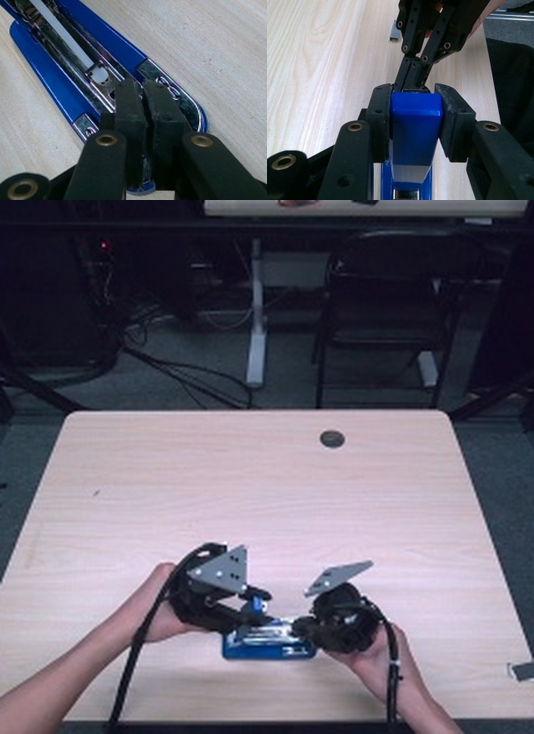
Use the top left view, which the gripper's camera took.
sensor-to-open staple channel at (56, 21) distance: 13.2 cm.
pixel (22, 143) z-depth: 14.5 cm.
pixel (247, 60) z distance from camera: 14.3 cm.
spatial distance pixel (103, 72) to the open staple channel at (56, 21): 3.8 cm.
spatial distance pixel (187, 39) to pixel (22, 143): 11.5 cm.
